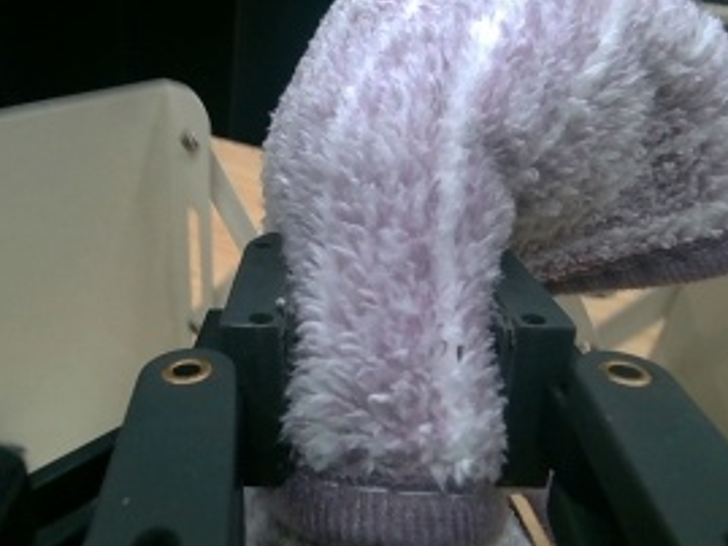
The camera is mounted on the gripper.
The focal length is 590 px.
Out of the spot at pixel (215, 31) and the spot at pixel (572, 398), closest to the camera is the spot at pixel (572, 398).
The Euclidean distance from the spot at pixel (74, 498) to the spot at pixel (418, 309) measures 0.048 meters.
From the lens, the spot at pixel (74, 498) is about 0.066 meters away.
From the spot at pixel (423, 363) to the spot at pixel (621, 377) it is 0.024 meters.
The distance from the spot at pixel (215, 31) to the spot at pixel (572, 398) is 1.475 meters.
